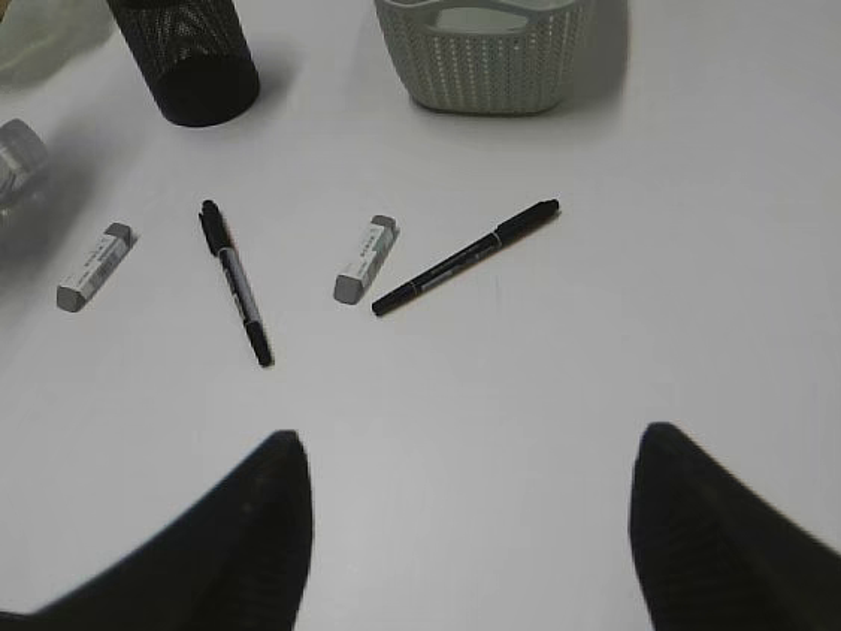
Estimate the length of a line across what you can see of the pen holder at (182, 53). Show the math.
Physical span ~ 7.5 cm
Opposite edges: (140, 70), (243, 34)
Span in the image = sqrt((243 - 140)**2 + (70 - 34)**2) = 109 px
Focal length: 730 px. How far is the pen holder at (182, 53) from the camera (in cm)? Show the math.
Depth = focal length * physical span / span in the image = 730 * 7.5 / 109 = 50.2 cm
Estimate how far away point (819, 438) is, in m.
0.370
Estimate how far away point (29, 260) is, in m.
0.471
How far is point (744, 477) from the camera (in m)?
0.360
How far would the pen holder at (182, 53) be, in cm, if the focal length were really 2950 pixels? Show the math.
Depth = focal length * physical span / span in the image = 2950 * 7.5 / 109 = 203.0 cm
